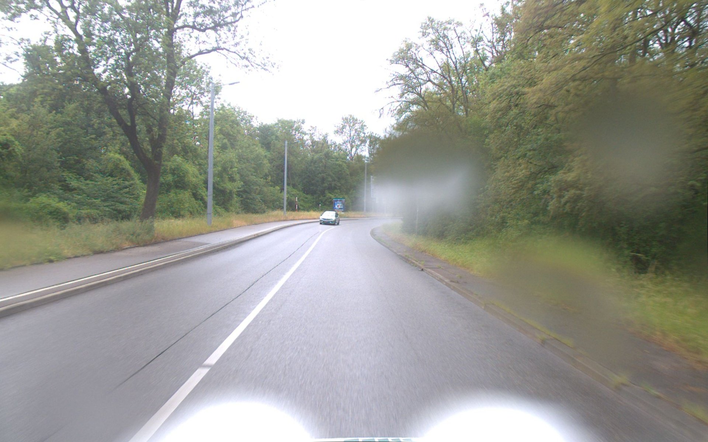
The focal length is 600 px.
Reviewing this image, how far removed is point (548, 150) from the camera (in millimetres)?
18747

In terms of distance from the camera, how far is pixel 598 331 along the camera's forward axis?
7909 mm

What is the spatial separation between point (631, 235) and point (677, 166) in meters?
2.52

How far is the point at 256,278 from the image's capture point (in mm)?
14877

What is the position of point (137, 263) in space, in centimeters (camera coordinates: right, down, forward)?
(-609, 121, 1633)

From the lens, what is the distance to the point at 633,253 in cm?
1597

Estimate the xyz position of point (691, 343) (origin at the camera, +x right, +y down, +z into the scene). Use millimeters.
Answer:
(3743, 1358, 6712)

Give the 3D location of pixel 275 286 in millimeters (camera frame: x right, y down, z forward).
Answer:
(-1900, 1478, 13383)

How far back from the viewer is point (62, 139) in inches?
1475

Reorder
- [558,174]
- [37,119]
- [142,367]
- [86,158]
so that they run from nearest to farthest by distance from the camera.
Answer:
[142,367]
[558,174]
[37,119]
[86,158]

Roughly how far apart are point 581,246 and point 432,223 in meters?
18.6

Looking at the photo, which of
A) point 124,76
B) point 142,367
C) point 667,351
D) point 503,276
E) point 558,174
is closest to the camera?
point 142,367

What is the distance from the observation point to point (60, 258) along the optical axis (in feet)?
53.7

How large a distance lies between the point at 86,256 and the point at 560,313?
14.3m

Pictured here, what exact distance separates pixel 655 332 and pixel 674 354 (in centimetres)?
106

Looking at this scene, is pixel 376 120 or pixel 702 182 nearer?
pixel 702 182

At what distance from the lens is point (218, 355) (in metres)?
6.61

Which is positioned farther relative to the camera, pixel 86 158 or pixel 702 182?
pixel 86 158

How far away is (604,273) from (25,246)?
1524cm

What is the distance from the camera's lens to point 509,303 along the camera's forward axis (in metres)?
10.4

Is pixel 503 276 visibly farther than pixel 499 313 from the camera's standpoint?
Yes

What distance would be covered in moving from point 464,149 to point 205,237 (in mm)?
14055

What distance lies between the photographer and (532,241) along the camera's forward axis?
58.9 feet
